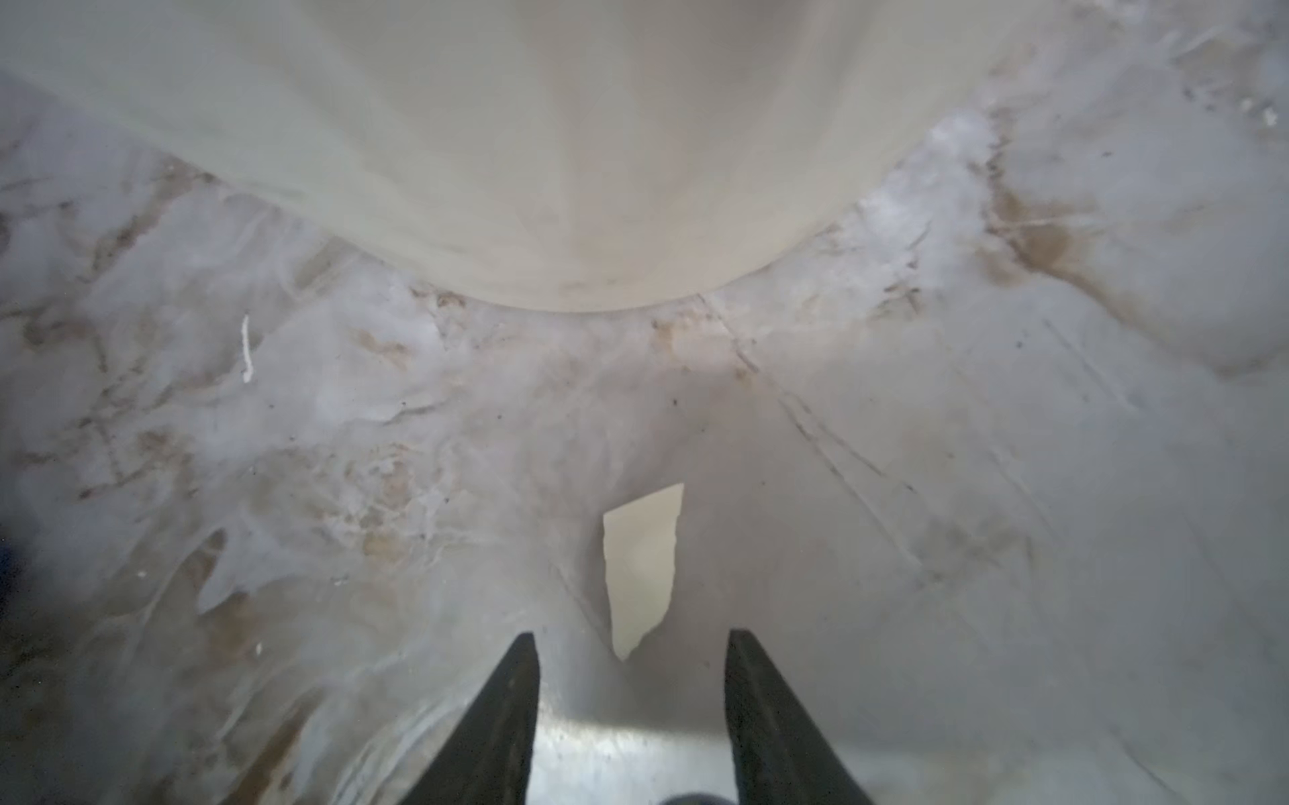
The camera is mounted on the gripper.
Tell me if the lined white receipt scrap would slide into a 4 cm opening without touching the sides. (Y/N)
Y
